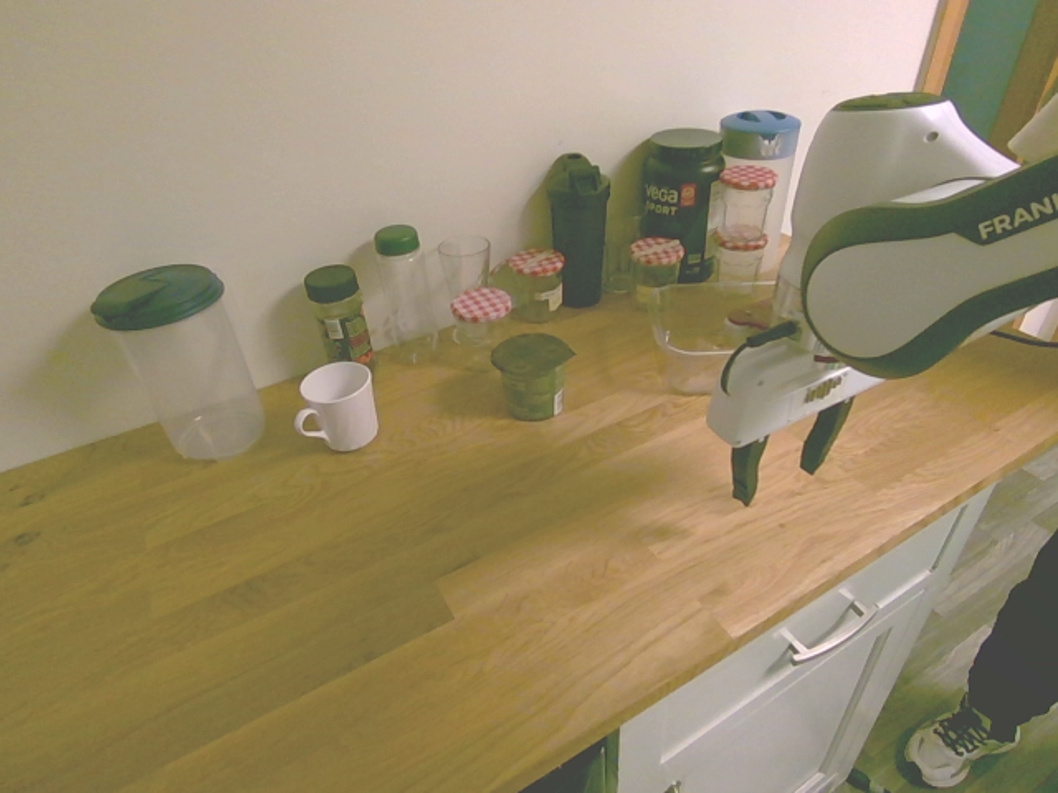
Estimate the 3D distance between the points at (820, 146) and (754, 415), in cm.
20.1
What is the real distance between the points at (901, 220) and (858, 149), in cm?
10.9
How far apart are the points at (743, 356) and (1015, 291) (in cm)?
19.9
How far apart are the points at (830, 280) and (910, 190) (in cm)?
11.5
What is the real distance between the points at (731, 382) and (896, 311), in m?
0.17
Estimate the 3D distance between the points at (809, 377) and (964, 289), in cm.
21.4
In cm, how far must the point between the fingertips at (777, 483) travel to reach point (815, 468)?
4.2
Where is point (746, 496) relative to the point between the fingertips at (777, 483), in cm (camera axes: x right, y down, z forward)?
-4.0, 0.9, -2.7
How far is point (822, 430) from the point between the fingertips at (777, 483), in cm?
6.6
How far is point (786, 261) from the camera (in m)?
0.50
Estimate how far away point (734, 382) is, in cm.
50.4
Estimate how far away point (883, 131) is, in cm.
40.8
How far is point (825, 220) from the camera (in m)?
0.45
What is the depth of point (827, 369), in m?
0.54
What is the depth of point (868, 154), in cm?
41.7
